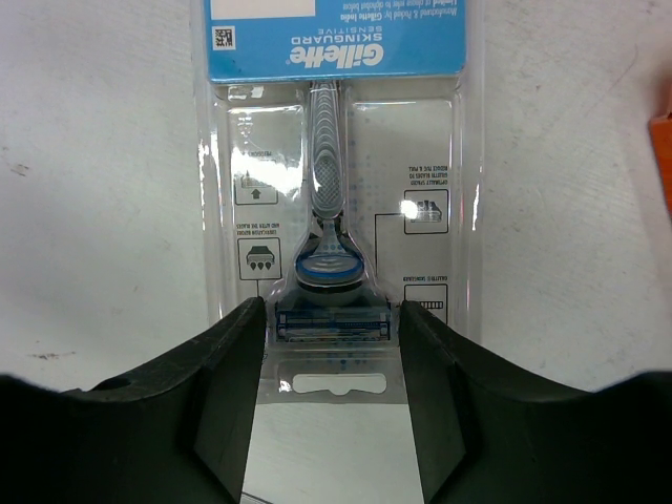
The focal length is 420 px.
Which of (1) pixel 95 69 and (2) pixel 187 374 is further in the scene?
(1) pixel 95 69

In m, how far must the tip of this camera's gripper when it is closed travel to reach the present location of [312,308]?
0.005

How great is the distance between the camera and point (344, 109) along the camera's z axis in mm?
147

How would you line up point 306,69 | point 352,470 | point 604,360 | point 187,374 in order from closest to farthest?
point 187,374
point 306,69
point 604,360
point 352,470

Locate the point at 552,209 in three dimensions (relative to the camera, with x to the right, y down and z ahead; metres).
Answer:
(0.104, -0.020, 0.195)

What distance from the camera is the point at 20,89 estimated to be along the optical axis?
0.199 metres

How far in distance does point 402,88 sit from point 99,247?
173mm

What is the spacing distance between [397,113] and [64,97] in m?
0.164

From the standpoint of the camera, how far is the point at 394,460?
23.4 cm

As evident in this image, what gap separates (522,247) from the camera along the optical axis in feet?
0.657

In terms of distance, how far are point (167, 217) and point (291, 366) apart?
4.10 inches

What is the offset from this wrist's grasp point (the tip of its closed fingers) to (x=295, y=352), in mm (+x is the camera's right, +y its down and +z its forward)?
(-12, 20, 9)

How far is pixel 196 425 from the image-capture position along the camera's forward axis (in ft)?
0.254

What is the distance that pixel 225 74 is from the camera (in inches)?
5.09

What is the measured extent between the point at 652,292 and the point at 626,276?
1.6 centimetres

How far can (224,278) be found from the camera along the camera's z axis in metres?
0.214

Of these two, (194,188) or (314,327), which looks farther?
(194,188)

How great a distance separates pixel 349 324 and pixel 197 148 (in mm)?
116

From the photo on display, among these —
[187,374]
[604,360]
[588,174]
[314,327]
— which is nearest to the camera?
[187,374]

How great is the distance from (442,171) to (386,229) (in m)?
0.029

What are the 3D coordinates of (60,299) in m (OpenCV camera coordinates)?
(-0.150, 0.027, 0.225)

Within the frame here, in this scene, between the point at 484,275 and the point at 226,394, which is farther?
the point at 484,275

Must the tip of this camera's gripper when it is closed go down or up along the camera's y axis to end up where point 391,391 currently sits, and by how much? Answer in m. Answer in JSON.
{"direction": "down", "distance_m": 0.037}

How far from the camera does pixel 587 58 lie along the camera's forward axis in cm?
17.8

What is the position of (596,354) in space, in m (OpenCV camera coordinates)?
(0.135, 0.053, 0.210)

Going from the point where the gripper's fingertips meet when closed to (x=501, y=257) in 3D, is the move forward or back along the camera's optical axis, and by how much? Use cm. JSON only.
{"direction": "forward", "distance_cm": 5.3}

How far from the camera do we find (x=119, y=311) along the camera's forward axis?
0.224m
